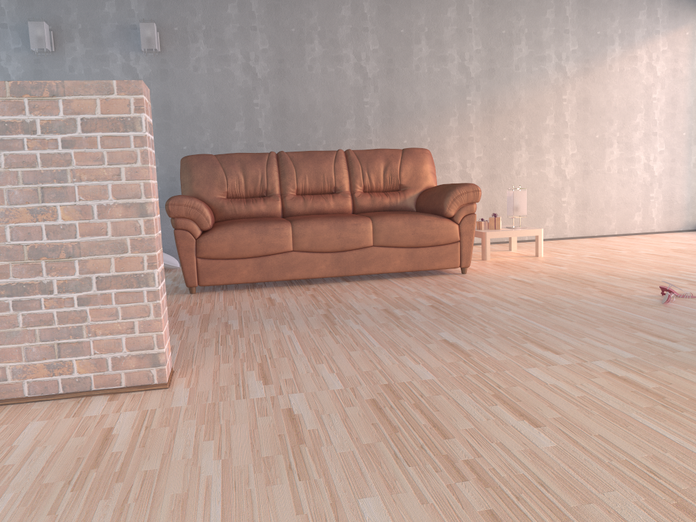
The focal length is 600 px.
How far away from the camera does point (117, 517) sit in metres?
1.30

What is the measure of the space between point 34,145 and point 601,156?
5.81 m

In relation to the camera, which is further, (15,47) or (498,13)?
(498,13)

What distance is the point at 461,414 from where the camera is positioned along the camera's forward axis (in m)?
1.78

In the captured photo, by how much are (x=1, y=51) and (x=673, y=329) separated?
17.9ft

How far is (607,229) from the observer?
6.50m

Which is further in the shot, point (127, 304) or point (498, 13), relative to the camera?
point (498, 13)

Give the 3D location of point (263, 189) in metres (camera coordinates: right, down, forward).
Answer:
(-0.66, -0.55, 4.69)

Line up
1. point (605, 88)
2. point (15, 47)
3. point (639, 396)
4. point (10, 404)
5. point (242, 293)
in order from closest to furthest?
point (639, 396), point (10, 404), point (242, 293), point (15, 47), point (605, 88)

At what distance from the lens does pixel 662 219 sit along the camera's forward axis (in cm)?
662

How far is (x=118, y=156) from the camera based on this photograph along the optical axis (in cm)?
200

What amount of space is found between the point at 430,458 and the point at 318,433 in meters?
0.34

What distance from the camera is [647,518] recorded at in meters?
1.21

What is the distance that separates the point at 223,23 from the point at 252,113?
83 cm

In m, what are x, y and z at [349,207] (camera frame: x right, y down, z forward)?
(0.01, -0.42, 4.73)

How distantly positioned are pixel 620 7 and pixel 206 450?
6417mm

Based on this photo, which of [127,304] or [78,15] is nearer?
[127,304]

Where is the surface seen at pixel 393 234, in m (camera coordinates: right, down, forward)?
(0.32, -0.19, 4.19)

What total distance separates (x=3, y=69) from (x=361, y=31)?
3175 millimetres

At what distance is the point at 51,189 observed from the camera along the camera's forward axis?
1.98 meters

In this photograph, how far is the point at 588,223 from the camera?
644 cm

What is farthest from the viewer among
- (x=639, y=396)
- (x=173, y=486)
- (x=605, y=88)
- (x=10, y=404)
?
(x=605, y=88)

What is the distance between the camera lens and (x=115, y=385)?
2.09 meters
